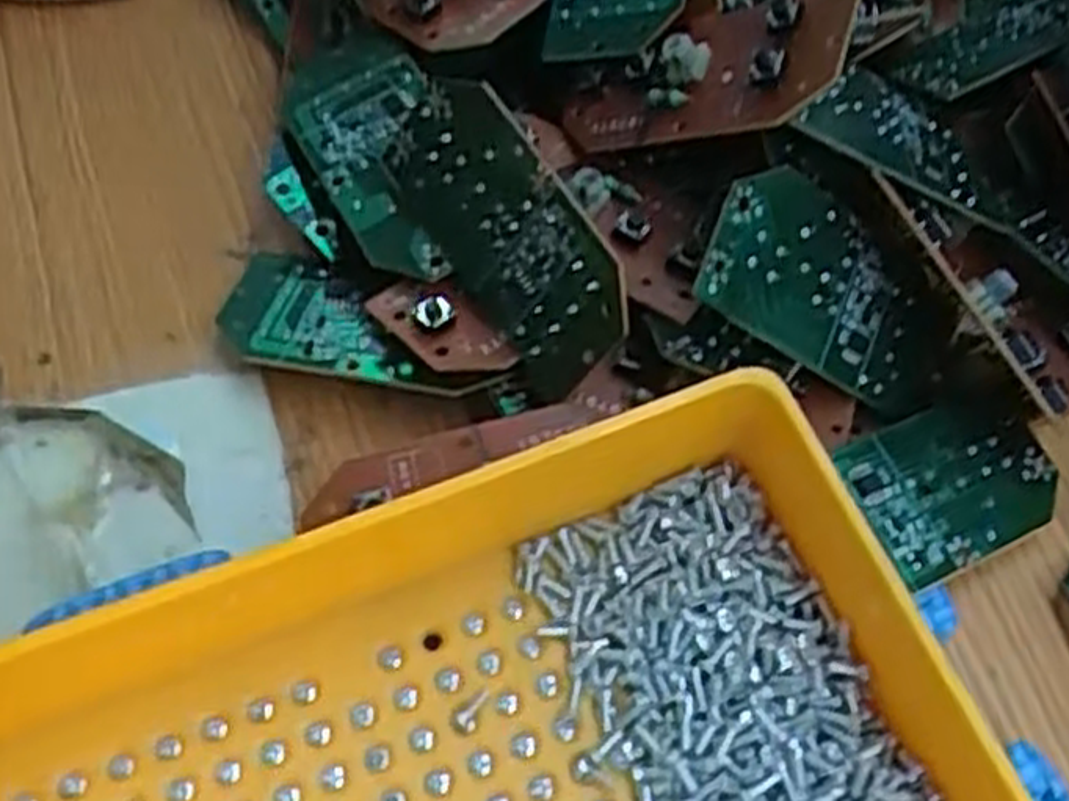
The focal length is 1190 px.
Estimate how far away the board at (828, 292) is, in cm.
21.9
